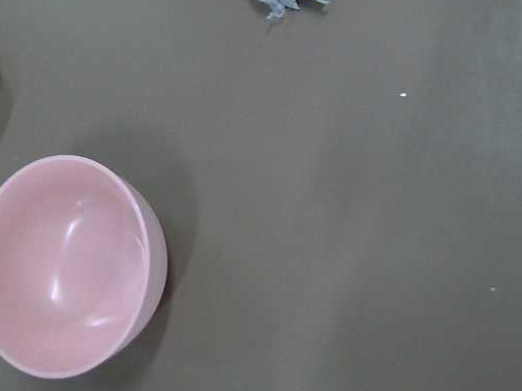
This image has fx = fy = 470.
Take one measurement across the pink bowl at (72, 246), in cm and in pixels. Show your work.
Physical size: about 13.0 cm
Edges: (72, 156), (72, 375)
Apparent size = 375 - 156 = 219 px
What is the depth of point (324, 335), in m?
0.289
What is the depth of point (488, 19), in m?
0.283
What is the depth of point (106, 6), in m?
0.366
